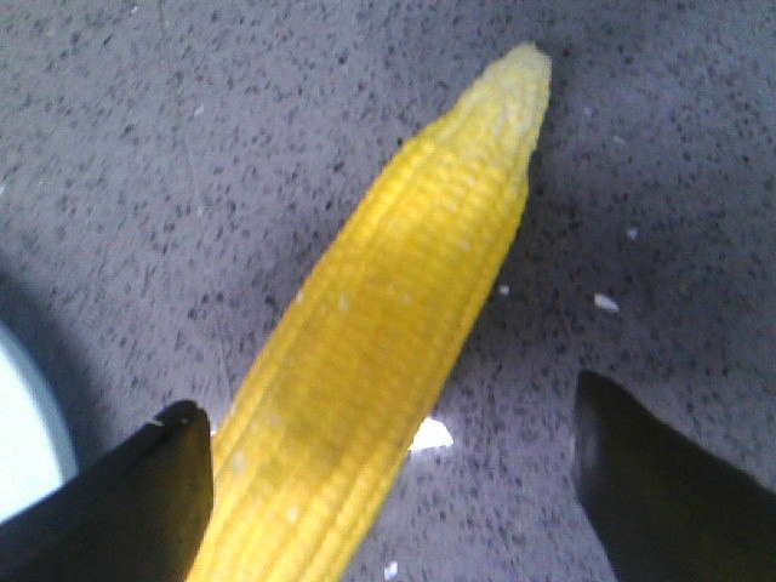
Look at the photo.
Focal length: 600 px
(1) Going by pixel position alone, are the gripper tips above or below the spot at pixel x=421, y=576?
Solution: Above
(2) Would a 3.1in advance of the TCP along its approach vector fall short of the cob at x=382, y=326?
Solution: Nope
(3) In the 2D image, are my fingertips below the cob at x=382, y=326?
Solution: Yep
